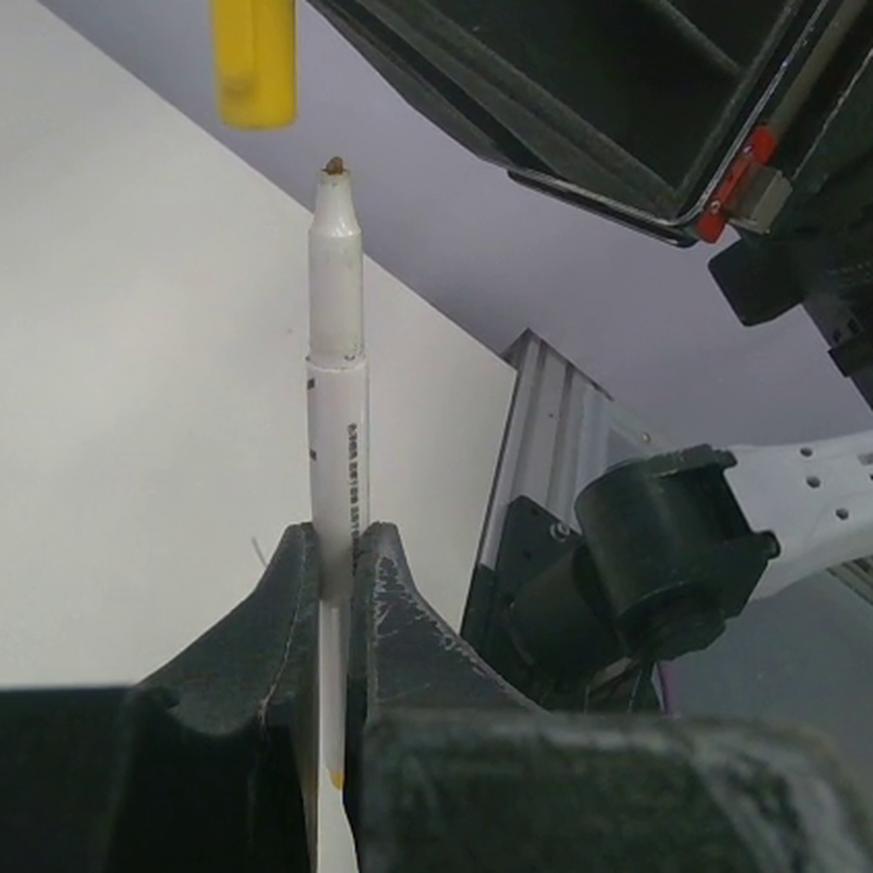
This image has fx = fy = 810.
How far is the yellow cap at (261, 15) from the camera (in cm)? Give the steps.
Real span ≈ 1.0 cm
Endpoints: (213, 19), (293, 14)
Span in the image = sqrt((293 - 213)^2 + (19 - 14)^2) = 80 px
Depth = focal length * real span / span in the image = 810 * 1.0 / 80 = 10.1 cm
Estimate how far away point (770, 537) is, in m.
0.365
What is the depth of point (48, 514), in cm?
34.5
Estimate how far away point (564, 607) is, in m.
0.422
